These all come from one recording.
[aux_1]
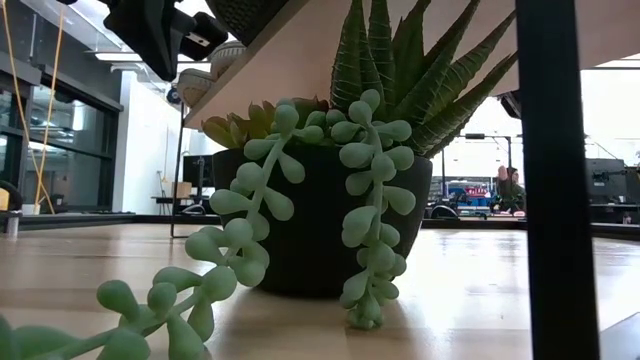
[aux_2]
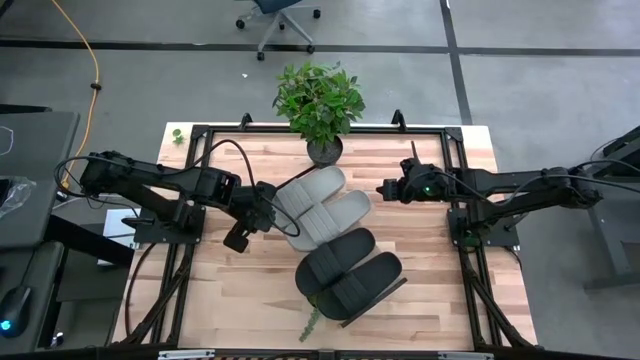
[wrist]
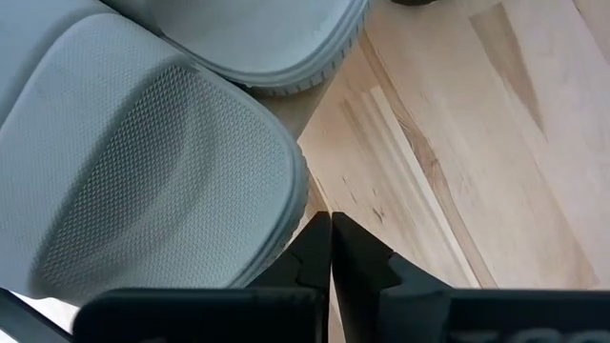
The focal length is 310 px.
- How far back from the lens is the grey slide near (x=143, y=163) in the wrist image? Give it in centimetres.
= 9.1
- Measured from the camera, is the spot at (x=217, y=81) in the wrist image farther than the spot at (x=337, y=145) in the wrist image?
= No.
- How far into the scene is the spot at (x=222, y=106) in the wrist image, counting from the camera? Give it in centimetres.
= 9.6
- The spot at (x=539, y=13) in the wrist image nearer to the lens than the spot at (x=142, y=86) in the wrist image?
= No.
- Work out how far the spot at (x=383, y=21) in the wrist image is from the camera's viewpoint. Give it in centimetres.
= 27.6
